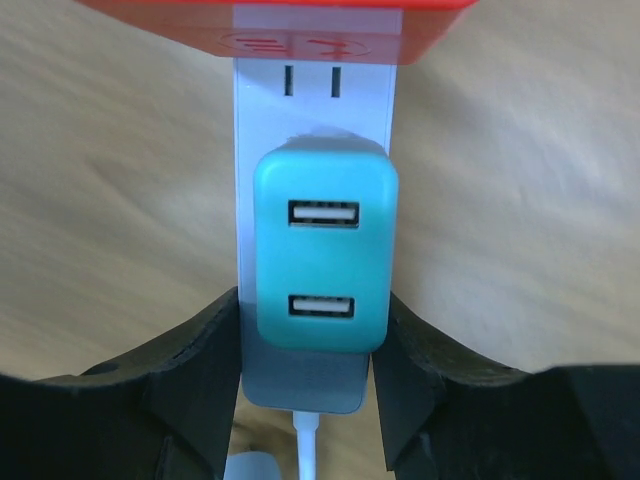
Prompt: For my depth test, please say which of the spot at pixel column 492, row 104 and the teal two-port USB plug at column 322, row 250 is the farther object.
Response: the spot at pixel column 492, row 104

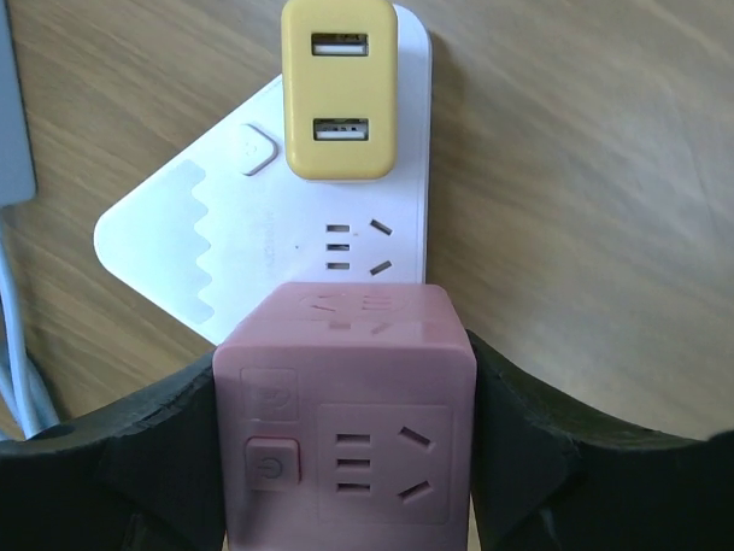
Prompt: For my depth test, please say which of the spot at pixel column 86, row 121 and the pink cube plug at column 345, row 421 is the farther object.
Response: the spot at pixel column 86, row 121

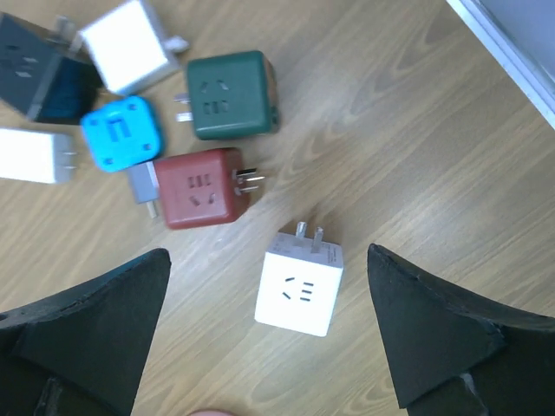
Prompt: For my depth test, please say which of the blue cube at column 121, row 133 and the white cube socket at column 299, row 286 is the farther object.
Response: the blue cube

